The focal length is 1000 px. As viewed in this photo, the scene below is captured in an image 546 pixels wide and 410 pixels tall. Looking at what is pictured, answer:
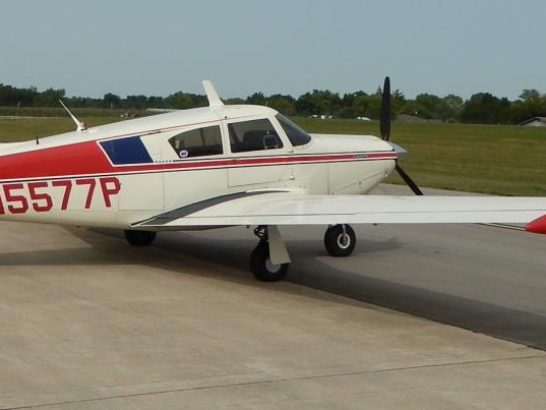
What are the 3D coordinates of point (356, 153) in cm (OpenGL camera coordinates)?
(121, 76, -1456)

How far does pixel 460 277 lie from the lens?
43.6ft

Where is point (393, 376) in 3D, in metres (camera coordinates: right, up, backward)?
(0.99, -1.41, -8.33)

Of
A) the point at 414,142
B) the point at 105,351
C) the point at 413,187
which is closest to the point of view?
the point at 105,351

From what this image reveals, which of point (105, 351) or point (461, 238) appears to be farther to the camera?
point (461, 238)

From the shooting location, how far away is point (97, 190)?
12.3m

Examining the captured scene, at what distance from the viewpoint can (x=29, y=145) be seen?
12.3 meters

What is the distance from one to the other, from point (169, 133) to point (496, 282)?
15.2 feet

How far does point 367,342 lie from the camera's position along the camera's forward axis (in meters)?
9.50

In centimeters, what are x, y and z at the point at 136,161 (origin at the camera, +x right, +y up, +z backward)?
(-173, 56, -1262)

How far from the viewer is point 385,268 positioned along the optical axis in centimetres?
1392

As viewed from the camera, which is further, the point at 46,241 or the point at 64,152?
the point at 46,241

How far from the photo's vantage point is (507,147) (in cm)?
5408

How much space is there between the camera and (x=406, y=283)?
1279cm

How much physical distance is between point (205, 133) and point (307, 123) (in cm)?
4055

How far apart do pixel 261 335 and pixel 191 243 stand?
6.25 meters

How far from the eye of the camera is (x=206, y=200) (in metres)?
13.1

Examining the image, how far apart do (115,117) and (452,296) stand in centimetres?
2364

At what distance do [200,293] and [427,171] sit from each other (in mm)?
21867

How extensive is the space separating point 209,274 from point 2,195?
292 centimetres

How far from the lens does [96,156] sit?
40.5ft

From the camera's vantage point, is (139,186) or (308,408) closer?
(308,408)

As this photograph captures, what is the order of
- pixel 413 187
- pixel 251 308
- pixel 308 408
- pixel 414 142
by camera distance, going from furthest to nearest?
pixel 414 142
pixel 413 187
pixel 251 308
pixel 308 408
